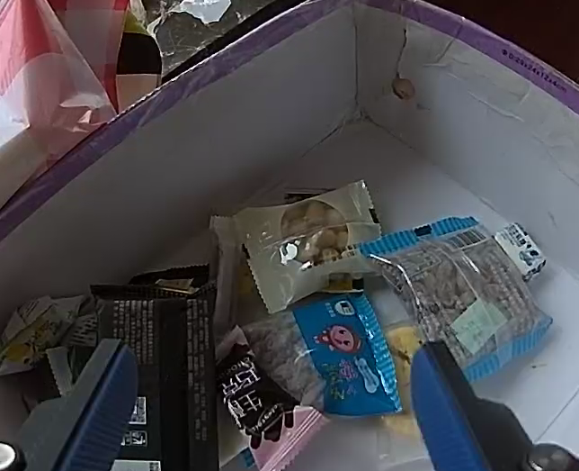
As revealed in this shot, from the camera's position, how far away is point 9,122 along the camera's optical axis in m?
0.24

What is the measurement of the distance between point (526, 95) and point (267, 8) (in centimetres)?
90.2

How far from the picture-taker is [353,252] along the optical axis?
0.31 m

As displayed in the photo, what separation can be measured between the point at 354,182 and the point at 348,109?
0.181 feet

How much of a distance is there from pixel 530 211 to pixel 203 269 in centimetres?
20.0

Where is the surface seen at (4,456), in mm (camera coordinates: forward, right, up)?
(75, -45, -36)

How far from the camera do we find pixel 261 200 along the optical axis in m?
0.37

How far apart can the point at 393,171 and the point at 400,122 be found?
0.03m

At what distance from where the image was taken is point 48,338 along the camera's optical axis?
10.91 inches

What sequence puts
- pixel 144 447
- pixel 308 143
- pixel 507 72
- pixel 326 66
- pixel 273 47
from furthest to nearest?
pixel 308 143 > pixel 326 66 > pixel 273 47 > pixel 507 72 > pixel 144 447

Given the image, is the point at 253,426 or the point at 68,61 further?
the point at 68,61

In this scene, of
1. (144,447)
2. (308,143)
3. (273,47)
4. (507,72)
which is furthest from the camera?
(308,143)

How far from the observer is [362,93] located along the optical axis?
36.8 cm

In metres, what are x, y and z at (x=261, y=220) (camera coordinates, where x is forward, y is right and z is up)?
(0.320, -0.016, 0.009)

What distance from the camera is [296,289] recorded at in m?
0.30

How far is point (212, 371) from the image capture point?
0.26 meters

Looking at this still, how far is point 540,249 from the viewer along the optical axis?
320 millimetres

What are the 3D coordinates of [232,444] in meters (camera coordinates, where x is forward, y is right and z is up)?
(0.260, -0.028, -0.104)

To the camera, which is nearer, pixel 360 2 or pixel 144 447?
pixel 144 447

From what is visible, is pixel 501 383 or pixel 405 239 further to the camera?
pixel 405 239

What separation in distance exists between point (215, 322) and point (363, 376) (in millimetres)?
82

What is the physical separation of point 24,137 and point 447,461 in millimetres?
224

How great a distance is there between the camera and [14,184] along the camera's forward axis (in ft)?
0.78
